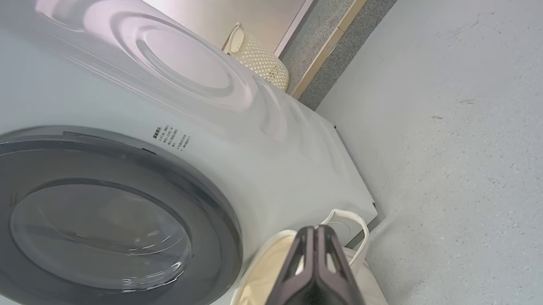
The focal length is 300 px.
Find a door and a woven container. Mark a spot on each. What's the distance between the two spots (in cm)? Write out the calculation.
Door: pixel (215, 229), depth ≈ 54.5 cm
Woven container: pixel (256, 58), depth ≈ 109.7 cm
Gap across the image ≈ 55.7 cm
Depth gap = 109.7 − 54.5 = 55.2 cm
Straight-line distance = √(gap across the image² + depth gap²) = √(55.7² + 55.2²) = 78.4 cm
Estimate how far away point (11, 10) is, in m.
0.349
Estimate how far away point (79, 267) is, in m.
0.601
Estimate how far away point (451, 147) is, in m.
0.631
